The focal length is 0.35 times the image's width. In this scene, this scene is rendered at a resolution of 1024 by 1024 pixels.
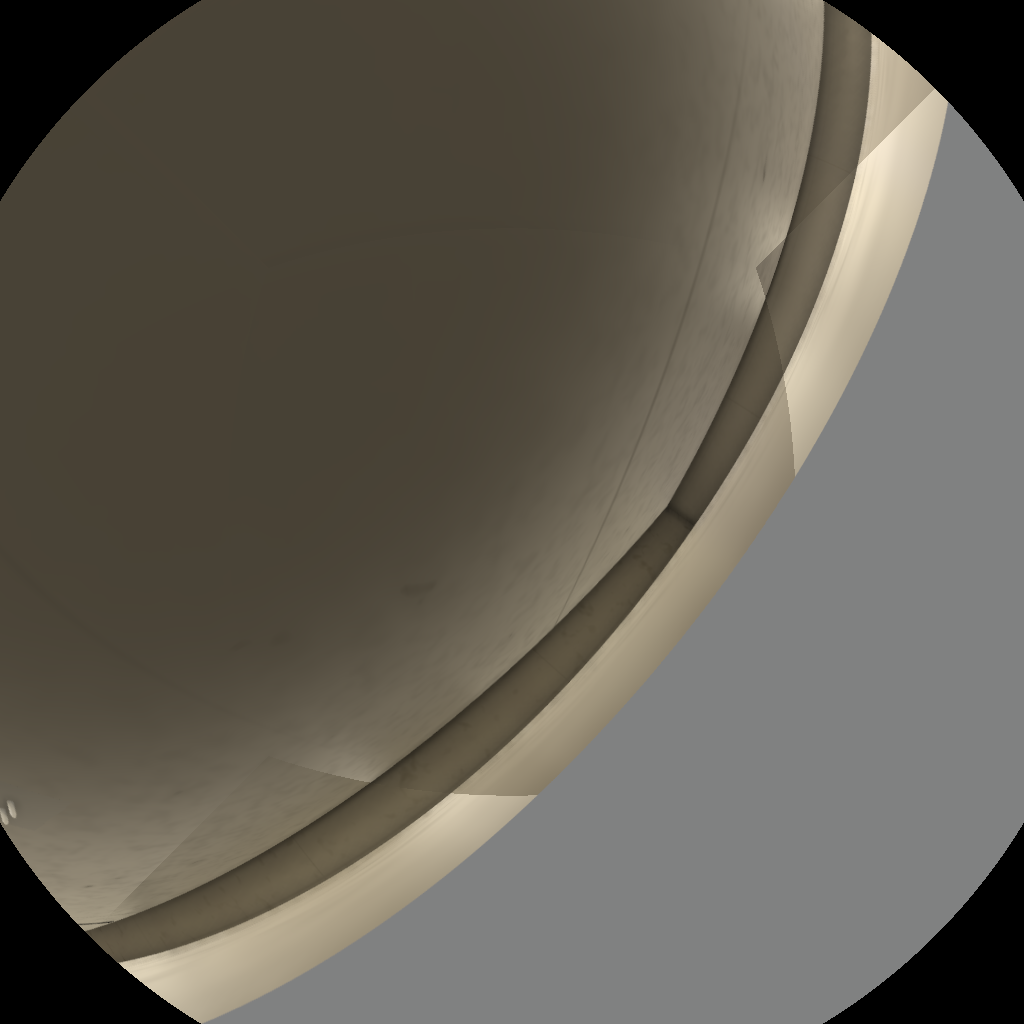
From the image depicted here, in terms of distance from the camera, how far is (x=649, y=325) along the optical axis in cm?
21.8

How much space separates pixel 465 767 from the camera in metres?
0.51

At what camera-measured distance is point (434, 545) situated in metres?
0.19

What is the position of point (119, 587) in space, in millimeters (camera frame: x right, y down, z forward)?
(-120, 23, 61)

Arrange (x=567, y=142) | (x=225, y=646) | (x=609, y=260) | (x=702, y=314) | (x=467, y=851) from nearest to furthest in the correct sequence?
(x=467, y=851), (x=567, y=142), (x=225, y=646), (x=609, y=260), (x=702, y=314)

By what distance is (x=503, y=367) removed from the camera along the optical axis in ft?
0.47

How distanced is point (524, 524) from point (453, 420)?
13.3 centimetres

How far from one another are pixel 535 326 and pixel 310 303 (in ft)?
0.32

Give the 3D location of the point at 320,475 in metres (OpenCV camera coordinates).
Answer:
(-0.064, -0.012, 0.108)

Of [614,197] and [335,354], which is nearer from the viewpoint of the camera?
[335,354]

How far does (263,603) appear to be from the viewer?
11.6 centimetres

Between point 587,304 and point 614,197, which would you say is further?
point 587,304

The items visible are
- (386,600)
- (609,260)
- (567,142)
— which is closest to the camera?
(567,142)

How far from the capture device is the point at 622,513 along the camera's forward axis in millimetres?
519

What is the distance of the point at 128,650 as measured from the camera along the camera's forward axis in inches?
2.71

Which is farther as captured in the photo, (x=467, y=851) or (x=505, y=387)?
(x=505, y=387)

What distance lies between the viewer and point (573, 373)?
187 millimetres

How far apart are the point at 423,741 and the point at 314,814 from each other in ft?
0.78

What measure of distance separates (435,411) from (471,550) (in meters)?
0.11

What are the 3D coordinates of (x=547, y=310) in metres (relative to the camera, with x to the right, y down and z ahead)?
(0.015, -0.087, 0.140)

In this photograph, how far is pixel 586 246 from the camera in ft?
0.42

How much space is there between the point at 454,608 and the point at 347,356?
0.21m

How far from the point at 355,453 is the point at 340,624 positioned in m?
0.10
